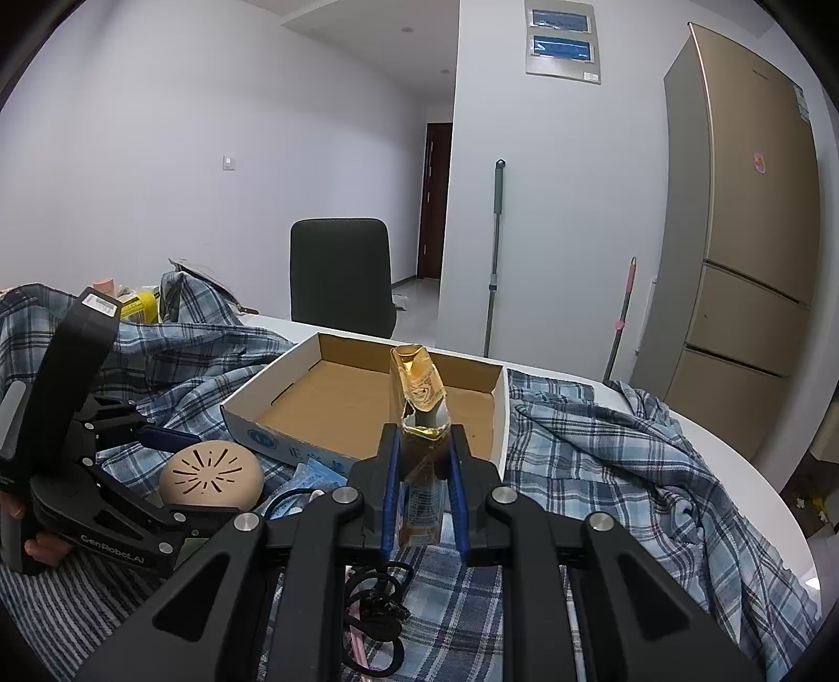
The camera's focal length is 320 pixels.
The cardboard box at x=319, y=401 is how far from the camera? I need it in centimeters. Around 33.7 cm
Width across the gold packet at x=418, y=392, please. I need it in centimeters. Around 1.6 cm
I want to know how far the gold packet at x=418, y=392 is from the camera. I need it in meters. Around 0.112 m
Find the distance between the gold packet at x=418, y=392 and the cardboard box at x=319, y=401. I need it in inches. Around 9.9 in
